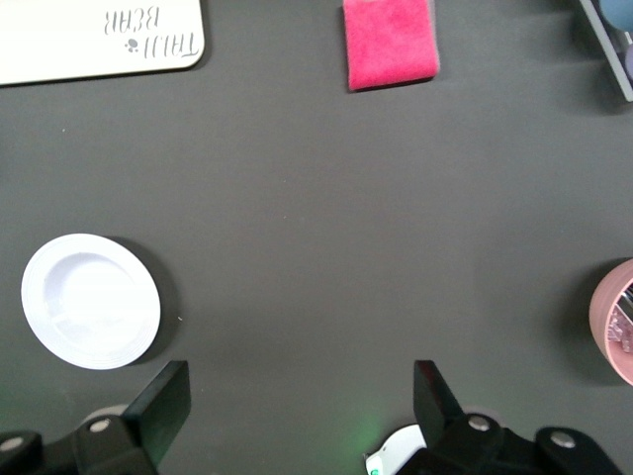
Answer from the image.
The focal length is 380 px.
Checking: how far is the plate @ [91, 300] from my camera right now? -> 61.1 cm or so.
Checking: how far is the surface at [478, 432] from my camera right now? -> 9.9 cm or so.
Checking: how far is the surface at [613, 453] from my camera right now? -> 61.4 cm or so.
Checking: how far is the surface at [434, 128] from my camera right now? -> 53.9 cm or so.
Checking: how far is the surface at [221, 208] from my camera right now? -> 58.0 cm or so.
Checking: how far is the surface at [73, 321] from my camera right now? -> 61.4 cm or so.
